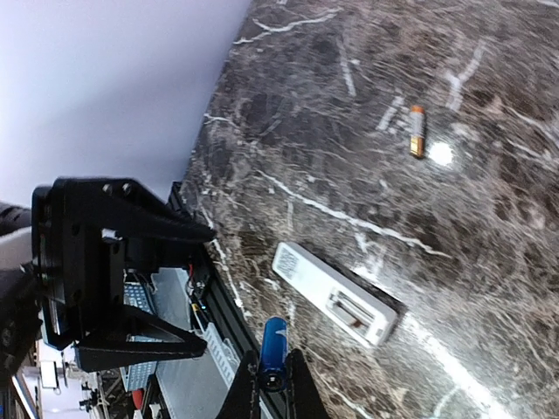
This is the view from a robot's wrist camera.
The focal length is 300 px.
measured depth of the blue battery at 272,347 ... 10cm.
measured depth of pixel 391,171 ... 25cm.
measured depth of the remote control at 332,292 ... 26cm.
